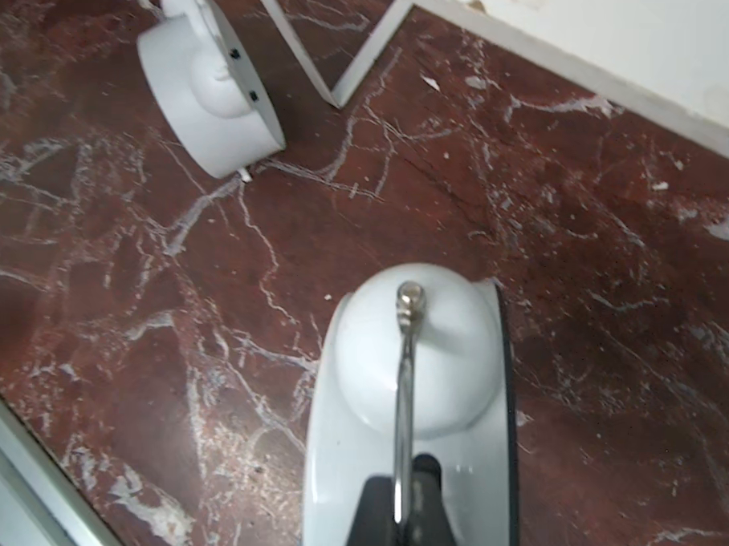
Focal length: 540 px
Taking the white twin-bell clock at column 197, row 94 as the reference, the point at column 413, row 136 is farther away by 0.061 m.
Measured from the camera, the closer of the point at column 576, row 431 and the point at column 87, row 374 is the point at column 576, row 431.
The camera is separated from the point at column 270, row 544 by 0.299 m.
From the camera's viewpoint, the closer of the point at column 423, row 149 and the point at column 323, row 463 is the point at column 323, row 463.
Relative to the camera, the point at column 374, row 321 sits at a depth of 0.114 m.
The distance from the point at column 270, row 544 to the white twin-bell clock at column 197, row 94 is 0.215 m.
